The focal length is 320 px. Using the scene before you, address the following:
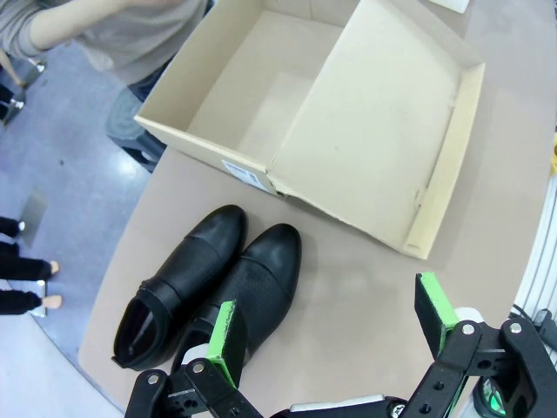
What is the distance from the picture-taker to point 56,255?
1653mm

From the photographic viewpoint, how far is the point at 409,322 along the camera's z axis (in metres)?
0.385

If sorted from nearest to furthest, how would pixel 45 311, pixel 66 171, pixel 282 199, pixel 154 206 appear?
pixel 282 199, pixel 154 206, pixel 45 311, pixel 66 171

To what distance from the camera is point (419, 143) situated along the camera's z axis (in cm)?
40.0

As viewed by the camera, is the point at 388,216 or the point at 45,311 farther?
the point at 45,311

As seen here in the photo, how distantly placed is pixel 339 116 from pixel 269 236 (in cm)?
17.6

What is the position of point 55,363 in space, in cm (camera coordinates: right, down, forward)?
(-143.4, 94.9, 148.3)

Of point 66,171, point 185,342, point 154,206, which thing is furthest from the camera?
point 66,171

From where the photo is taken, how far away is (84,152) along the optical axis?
175.7cm

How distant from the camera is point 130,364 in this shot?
1.138 ft

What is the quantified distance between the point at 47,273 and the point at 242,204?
6.056 feet

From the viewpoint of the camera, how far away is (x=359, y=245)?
1.375 ft

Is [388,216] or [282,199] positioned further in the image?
[282,199]

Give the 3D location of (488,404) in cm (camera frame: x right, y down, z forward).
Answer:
(37.4, 34.2, 40.5)

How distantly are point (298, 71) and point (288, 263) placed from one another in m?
0.310

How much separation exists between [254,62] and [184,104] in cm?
14.6

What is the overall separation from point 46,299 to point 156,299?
72.51 inches

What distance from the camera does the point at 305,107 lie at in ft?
1.114

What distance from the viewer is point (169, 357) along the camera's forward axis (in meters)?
0.410

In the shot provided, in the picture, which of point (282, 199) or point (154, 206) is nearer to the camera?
point (282, 199)

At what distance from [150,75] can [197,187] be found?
1.320 ft

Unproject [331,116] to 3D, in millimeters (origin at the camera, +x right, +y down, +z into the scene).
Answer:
(58, -113, 350)

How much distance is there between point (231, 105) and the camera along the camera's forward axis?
49.4cm
